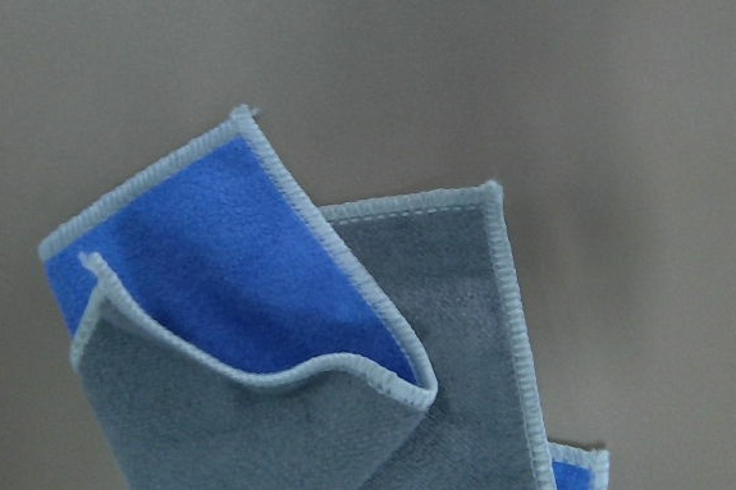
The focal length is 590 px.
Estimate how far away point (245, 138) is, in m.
0.196
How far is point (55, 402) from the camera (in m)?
0.214
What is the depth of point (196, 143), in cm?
19.5
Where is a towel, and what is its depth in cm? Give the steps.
Position in the image: (266, 338)
Opposite edges: (114, 451), (517, 293)
Apparent span = sqrt((517 - 114)^2 + (451 - 293)^2) = 433 px
Actual span: about 14.1 cm
Distance from the camera = focal length * actual span / apparent span = 590 * 14.1 / 433 = 19.2 cm
